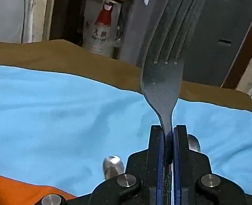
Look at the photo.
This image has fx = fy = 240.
the fork at (164, 77) distance from the orange cloth at (14, 203): 6.5 inches
the fork at (164, 77) depth (from camera): 4.7 inches
further back: pixel (97, 69) or the orange cloth at (14, 203): pixel (97, 69)
extra depth of pixel (37, 6) over pixel (132, 140): 13.1 inches
